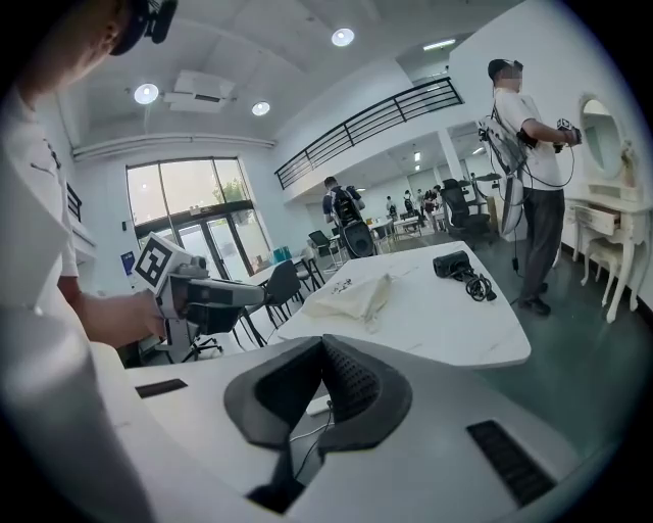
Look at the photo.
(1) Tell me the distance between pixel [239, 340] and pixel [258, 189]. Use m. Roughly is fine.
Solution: ~4.8 m
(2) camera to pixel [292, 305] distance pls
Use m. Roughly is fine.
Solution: ~2.5 m
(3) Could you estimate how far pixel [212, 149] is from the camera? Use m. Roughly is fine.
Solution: ~3.6 m
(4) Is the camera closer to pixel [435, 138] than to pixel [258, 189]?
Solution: yes
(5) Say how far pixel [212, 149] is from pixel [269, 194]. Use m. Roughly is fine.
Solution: ~2.4 m
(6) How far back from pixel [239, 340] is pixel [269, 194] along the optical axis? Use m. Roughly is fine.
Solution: ~3.3 m
